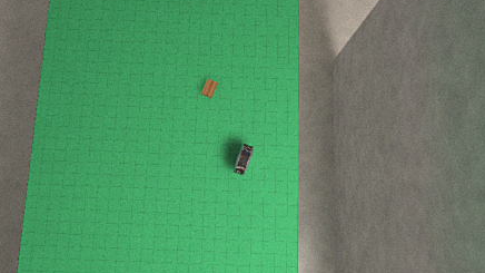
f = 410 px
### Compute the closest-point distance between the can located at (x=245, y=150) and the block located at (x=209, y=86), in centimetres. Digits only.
17.1

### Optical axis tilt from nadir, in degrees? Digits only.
10

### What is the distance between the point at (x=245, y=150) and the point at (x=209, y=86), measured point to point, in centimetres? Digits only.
23.4

